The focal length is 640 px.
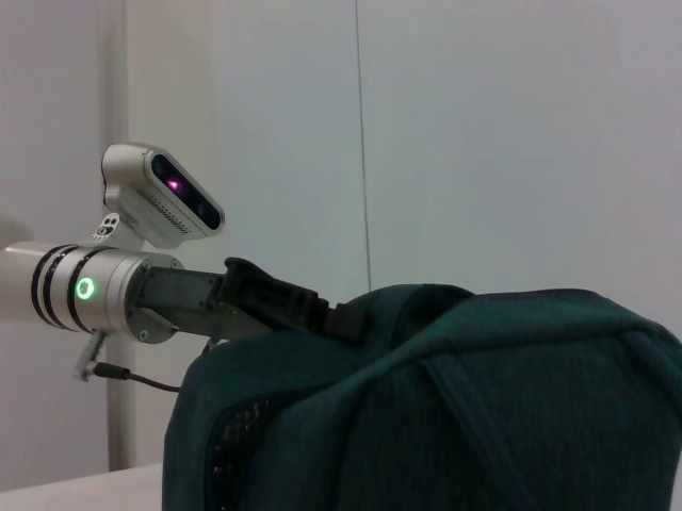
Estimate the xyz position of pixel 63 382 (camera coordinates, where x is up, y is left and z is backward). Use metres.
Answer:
(-0.246, 0.561, -1.284)

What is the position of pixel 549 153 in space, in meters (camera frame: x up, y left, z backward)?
(0.095, -0.183, -0.591)

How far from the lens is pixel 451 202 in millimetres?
675

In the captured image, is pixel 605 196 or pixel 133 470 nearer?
pixel 605 196

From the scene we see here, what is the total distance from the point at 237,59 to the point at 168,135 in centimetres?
26.7

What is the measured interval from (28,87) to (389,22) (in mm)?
876

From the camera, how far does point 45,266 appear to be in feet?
1.318

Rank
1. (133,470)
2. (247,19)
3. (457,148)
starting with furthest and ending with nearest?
(247,19), (133,470), (457,148)

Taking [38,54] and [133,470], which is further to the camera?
[38,54]

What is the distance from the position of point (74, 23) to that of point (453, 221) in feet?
3.415

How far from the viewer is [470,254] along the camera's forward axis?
0.657 metres

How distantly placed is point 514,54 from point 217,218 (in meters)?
0.347

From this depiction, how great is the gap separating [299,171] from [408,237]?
0.750 ft

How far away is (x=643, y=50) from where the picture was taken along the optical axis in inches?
20.78

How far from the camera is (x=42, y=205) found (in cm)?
129.4

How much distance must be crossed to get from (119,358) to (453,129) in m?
0.961

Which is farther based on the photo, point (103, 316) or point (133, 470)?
point (133, 470)

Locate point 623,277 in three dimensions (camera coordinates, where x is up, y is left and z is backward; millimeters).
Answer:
(-16, -229, -541)

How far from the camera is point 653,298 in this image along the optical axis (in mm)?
523

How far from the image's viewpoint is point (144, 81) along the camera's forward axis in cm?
128.7

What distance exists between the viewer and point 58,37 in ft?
4.330

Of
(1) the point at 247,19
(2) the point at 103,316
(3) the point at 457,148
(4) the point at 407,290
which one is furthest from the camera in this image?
(1) the point at 247,19

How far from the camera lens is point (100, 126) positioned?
136.0 centimetres
